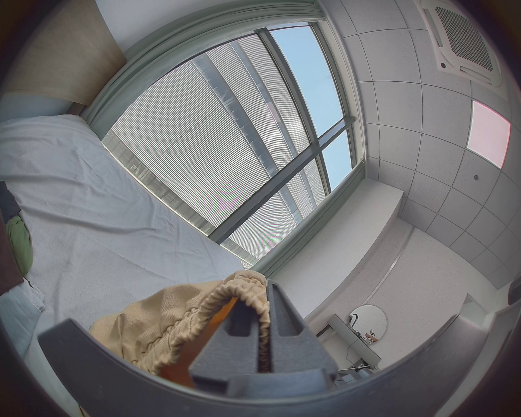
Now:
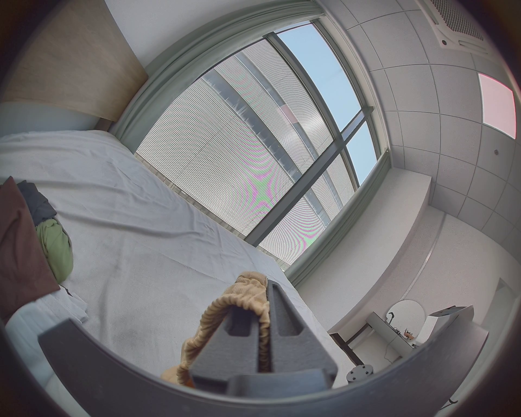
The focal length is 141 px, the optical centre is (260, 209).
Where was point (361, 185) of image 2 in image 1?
[332, 191]
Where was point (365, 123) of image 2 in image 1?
[345, 132]
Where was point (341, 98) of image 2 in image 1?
[325, 104]
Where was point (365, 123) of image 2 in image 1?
[344, 132]
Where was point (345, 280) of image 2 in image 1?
[308, 282]
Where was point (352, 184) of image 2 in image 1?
[323, 189]
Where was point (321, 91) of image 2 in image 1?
[305, 94]
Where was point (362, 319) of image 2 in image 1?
[323, 320]
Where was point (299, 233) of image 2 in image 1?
[267, 232]
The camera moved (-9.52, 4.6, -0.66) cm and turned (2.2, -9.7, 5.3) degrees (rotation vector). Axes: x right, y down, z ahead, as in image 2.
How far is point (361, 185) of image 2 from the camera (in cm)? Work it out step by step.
Match in image 1: (332, 191)
Lens distortion: too large to triangulate
Estimated depth ≈ 184.4 cm
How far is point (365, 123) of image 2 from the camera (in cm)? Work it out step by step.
Match in image 1: (344, 132)
Lens distortion: too large to triangulate
Estimated depth ≈ 161.9 cm
